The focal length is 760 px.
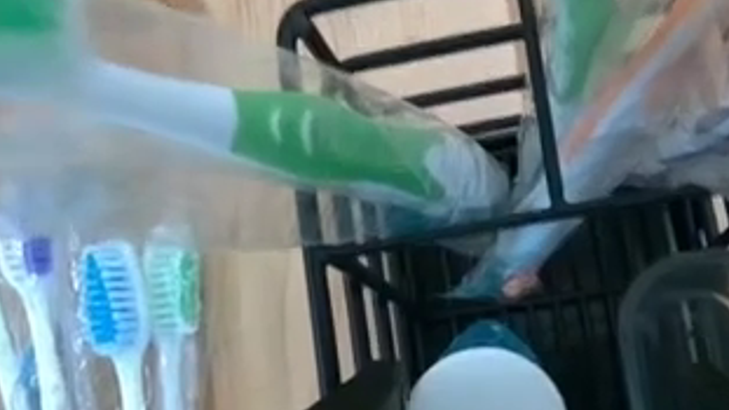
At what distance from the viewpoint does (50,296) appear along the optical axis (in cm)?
20.9

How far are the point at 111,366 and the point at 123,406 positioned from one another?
1.1cm

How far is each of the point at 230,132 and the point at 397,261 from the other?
4.64 inches

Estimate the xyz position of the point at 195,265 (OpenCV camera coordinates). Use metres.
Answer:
(-0.045, 0.017, 0.214)

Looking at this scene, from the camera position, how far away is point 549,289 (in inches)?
7.22

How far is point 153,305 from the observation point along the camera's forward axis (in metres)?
0.204

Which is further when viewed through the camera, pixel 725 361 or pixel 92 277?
pixel 92 277

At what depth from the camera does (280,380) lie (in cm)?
21.3

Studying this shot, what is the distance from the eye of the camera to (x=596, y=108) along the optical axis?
112 mm

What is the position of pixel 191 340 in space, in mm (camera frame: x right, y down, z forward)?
(-45, 37, 209)

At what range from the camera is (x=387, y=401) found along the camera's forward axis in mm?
90

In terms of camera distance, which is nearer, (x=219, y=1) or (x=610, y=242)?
(x=610, y=242)

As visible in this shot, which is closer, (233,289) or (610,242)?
(610,242)

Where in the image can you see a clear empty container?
(713, 343)

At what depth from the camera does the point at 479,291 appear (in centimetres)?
17.2

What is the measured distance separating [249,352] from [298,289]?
0.073ft

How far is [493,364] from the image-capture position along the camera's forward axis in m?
0.091
